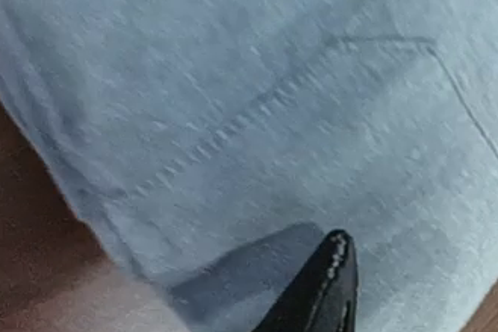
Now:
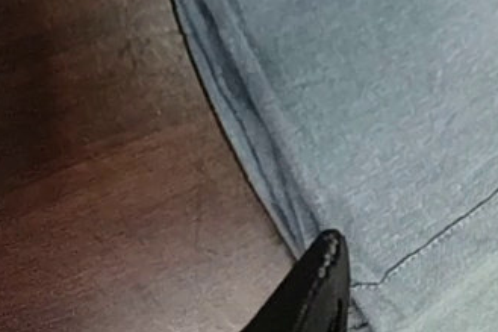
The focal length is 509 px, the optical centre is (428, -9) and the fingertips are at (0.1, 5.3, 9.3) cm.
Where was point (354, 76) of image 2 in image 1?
out of view
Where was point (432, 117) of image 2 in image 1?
out of view
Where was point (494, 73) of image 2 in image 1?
out of view
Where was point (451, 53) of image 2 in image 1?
out of view
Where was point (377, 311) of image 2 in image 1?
[140, 240]
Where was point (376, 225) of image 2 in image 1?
[126, 109]
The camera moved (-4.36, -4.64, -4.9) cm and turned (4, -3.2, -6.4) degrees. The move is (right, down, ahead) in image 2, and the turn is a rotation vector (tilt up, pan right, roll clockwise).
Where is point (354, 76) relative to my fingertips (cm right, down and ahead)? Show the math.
Match in image 1: out of view, so can't triangulate
Depth by eye ≈ 14.2 cm
Right of the camera = (x − centre x) × depth ÷ focal length = (354 − 428) × 14.2 ÷ 509 = -2.1 cm
Down from the camera = (y − centre y) × depth ÷ focal length = (76 − (-9)) × 14.2 ÷ 509 = 2.4 cm
Offset = (right, down, depth) − fingertips = (-2.1, 2.4, 14.2) − (0.1, 5.3, 9.3) = (-2.2, -2.9, 4.9) cm
Between the fingers? no
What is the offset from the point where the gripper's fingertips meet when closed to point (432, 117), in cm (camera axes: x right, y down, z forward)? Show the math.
Match in image 1: out of view, so can't triangulate
Depth by eye ≈ 15.4 cm
Right of the camera = (x − centre x) × depth ÷ focal length = (432 − 428) × 15.4 ÷ 509 = 0.1 cm
Down from the camera = (y − centre y) × depth ÷ focal length = (117 − (-9)) × 15.4 ÷ 509 = 3.8 cm
Offset = (right, down, depth) − fingertips = (0.1, 3.8, 15.4) − (0.1, 5.3, 9.3) = (0.0, -1.5, 6.1) cm
Between the fingers? no
